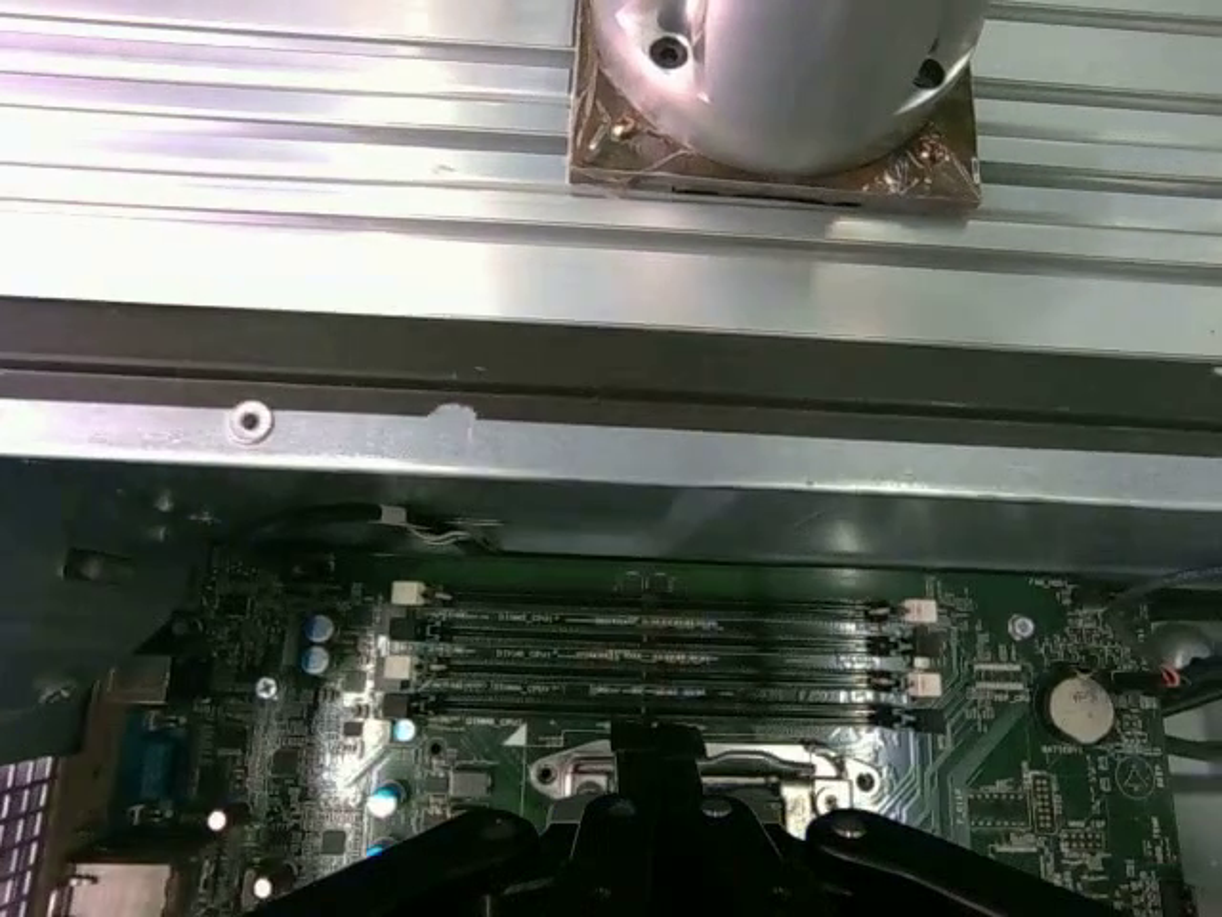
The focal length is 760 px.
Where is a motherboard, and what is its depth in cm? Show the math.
Location: (363, 698)
Endpoints: (126, 735), (1161, 735)
Size in the image = 1161 − 126 = 1035 px
Actual size ≈ 30.9 cm
Distance = focal length × actual size ÷ size in the image = 760 × 30.9 ÷ 1035 = 22.7 cm
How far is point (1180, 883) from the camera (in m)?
0.224
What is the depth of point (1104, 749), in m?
0.232
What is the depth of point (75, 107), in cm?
27.8
